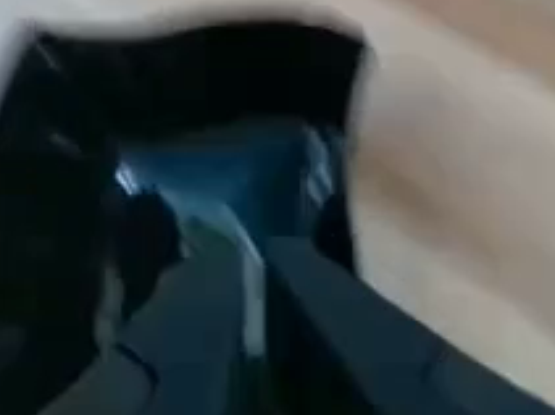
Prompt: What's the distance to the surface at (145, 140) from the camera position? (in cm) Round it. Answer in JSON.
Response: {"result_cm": 18}

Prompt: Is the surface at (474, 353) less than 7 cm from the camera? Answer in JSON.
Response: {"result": false}

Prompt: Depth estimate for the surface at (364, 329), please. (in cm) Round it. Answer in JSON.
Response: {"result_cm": 8}

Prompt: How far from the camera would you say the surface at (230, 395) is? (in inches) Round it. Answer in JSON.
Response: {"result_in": 3}

